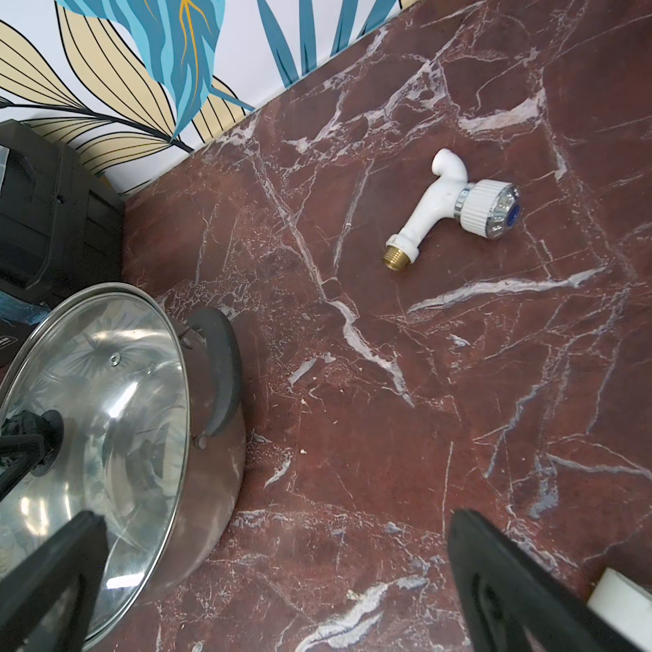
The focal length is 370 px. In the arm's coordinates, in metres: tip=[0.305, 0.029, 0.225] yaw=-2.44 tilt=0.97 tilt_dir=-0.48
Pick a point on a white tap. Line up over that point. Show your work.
White tap: at (445, 207)
Spot straight below the gripper: (415, 507)
Error right in the image ~ 0.057 m
Error up in the image ~ 0.208 m
Image right, in the arm's axes = (cos(yaw), sin(yaw)) = (cos(-2.44), sin(-2.44)) = (-0.764, -0.645)
Image up, in the arm's axes = (-sin(yaw), cos(yaw)) = (0.645, -0.764)
Move = error right * image right + error up * image up = 0.057 * (-0.764, -0.645) + 0.208 * (0.645, -0.764) = (0.091, -0.196) m
Goal = tip + move = (0.305, 0.029) + (0.091, -0.196) = (0.396, -0.167) m
Distance to move = sqrt(0.091**2 + (-0.196)**2) = 0.216 m
Lined up to begin with (within 0.02 m)? 0.216 >= 0.02, so no
